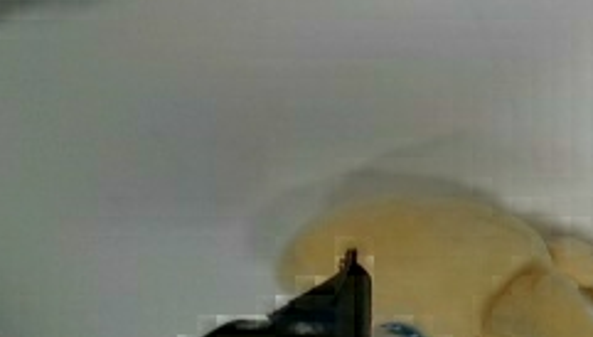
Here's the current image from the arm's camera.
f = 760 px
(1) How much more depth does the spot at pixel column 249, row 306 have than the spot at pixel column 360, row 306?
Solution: 0.11 m
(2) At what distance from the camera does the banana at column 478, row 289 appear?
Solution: 0.23 m
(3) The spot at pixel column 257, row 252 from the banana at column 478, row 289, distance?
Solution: 0.07 m
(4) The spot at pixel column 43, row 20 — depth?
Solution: 0.25 m
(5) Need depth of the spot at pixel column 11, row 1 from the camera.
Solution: 0.25 m
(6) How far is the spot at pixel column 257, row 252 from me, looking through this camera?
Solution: 0.25 m
